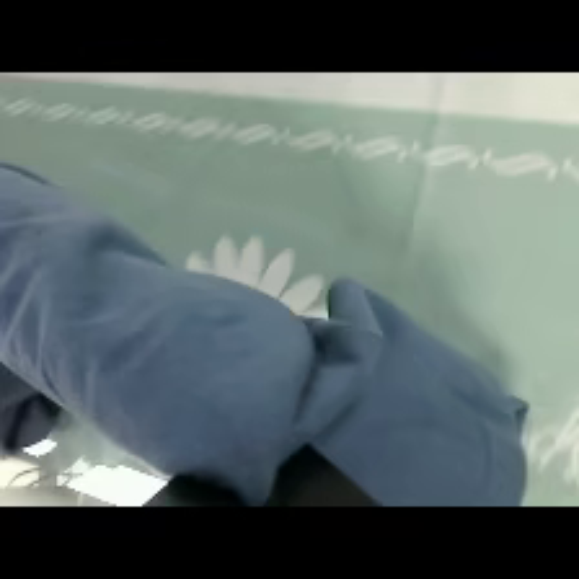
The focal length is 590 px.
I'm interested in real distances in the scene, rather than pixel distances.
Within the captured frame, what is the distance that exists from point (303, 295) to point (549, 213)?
0.426ft

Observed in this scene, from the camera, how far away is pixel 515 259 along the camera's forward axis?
291 millimetres

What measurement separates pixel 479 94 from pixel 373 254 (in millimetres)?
93

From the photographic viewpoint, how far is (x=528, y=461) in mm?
298

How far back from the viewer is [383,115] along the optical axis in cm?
31.2

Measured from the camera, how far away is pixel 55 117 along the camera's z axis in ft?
1.292

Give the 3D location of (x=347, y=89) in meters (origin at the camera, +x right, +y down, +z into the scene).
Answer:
(0.052, -0.125, 0.318)

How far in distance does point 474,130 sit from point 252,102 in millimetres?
123

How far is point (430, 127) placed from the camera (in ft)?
0.993

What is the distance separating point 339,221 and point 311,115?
0.199 ft

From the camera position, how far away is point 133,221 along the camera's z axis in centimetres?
37.8

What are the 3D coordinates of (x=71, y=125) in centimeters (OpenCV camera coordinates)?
(-11.8, -12.9, 39.0)

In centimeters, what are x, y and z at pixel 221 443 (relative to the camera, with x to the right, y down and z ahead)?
(-0.7, 2.9, 14.0)

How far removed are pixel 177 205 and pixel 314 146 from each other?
92mm

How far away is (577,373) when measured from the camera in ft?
0.933

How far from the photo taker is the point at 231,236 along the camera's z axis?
35.3 centimetres

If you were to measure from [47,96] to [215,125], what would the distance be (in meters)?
0.127

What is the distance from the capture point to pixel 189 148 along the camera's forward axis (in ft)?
1.173
